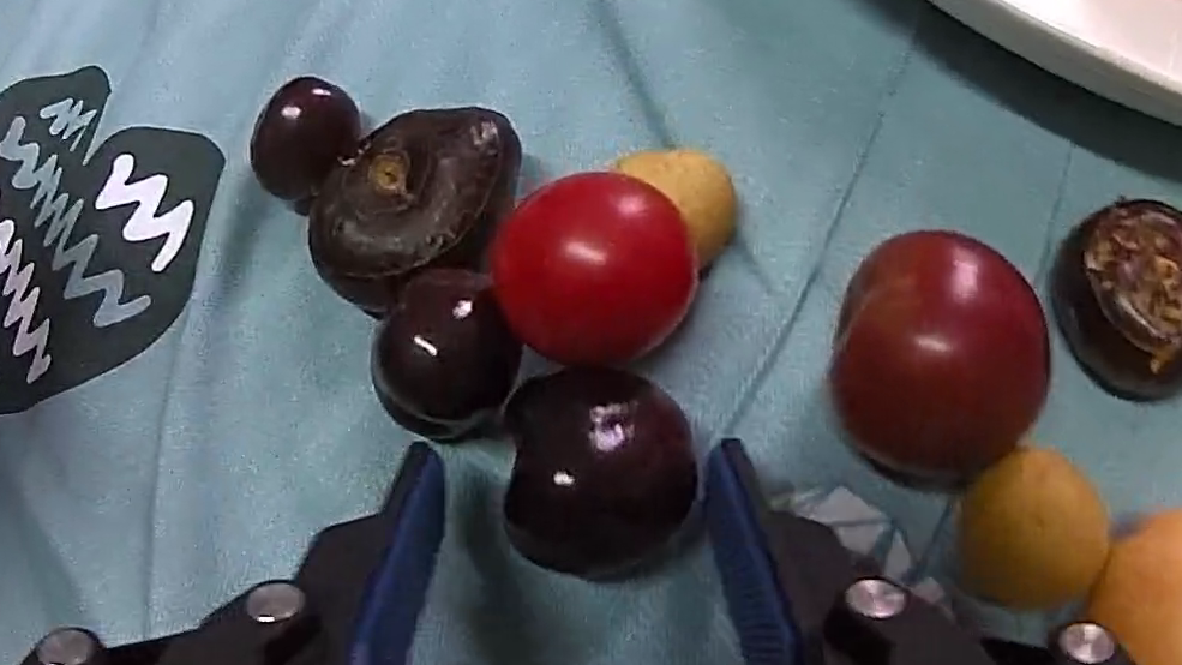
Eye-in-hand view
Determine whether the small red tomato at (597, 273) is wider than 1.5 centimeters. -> yes
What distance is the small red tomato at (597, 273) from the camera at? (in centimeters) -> roughly 10.9 centimeters
